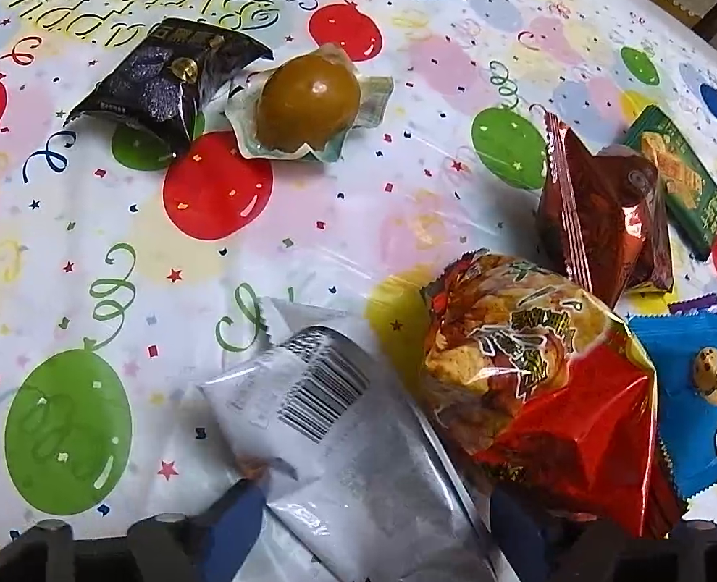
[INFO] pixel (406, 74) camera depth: 26 centimeters
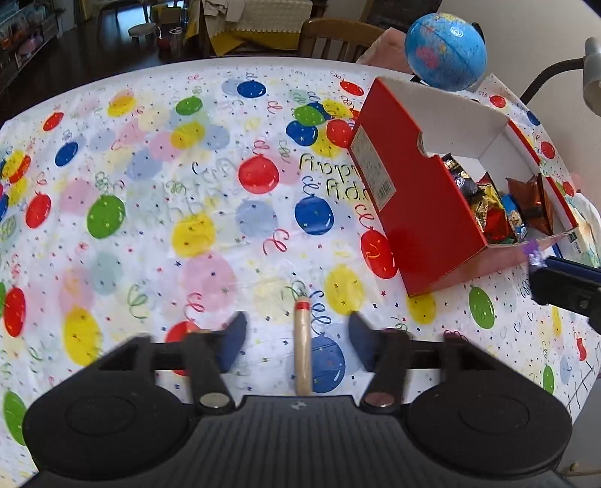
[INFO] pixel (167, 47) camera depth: 167 centimeters
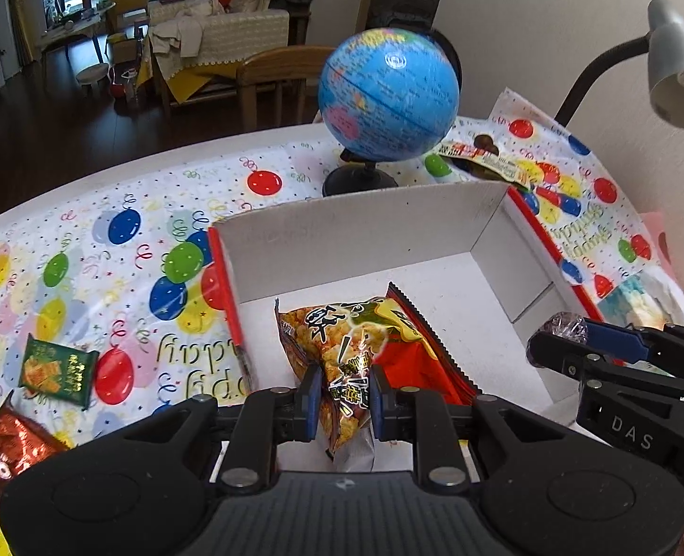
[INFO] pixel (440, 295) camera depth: 36 centimeters
